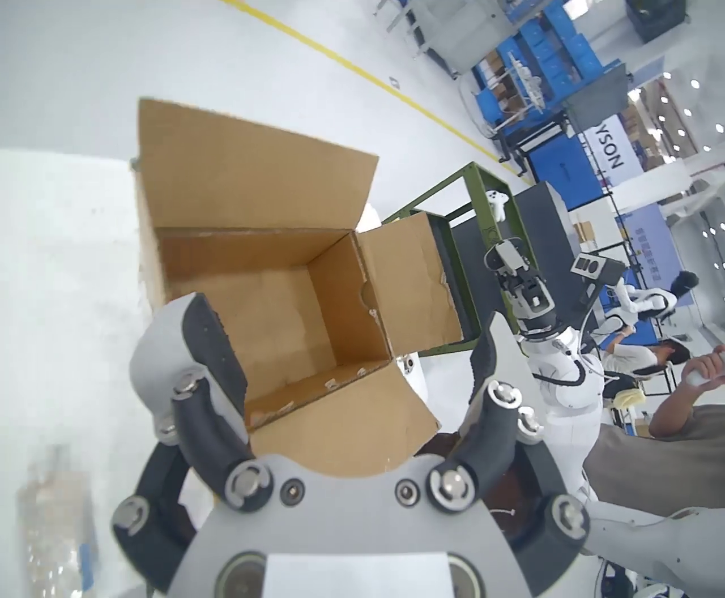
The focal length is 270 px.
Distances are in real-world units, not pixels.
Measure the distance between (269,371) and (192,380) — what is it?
0.361 metres

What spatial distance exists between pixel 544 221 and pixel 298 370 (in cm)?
132.2

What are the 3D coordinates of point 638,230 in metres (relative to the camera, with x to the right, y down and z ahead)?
(4.284, -1.079, 3.716)

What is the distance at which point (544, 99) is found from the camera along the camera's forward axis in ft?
11.218

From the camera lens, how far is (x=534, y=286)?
377 millimetres

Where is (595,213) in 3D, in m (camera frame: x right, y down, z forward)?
(3.544, -1.297, 3.718)

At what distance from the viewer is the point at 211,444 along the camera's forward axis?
2.70 inches

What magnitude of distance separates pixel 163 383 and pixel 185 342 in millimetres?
14

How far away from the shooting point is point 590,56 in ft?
9.647

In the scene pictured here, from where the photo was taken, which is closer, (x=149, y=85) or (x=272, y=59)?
(x=149, y=85)

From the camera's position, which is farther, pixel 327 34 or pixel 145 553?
pixel 327 34

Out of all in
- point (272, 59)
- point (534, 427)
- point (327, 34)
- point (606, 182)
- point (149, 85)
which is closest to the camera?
point (534, 427)

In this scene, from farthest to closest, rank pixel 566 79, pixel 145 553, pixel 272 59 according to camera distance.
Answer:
pixel 566 79, pixel 272 59, pixel 145 553

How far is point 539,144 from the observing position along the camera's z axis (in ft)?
13.107

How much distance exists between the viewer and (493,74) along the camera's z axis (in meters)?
3.743

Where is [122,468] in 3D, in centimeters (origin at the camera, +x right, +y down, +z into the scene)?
(-29.5, 21.2, 32.3)

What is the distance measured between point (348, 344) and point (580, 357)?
355 mm

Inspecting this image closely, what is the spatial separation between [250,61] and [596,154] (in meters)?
5.440

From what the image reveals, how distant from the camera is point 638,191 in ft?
12.758

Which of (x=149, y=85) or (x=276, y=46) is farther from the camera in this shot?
(x=276, y=46)

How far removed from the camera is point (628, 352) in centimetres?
262.5

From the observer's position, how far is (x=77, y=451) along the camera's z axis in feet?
0.984

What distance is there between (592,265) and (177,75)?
5.683 feet
